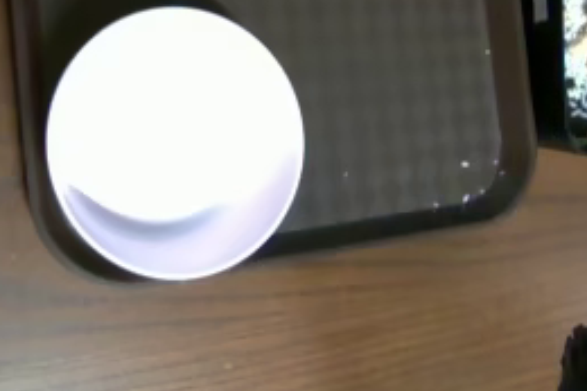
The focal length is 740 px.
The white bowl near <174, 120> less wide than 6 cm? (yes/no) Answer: no
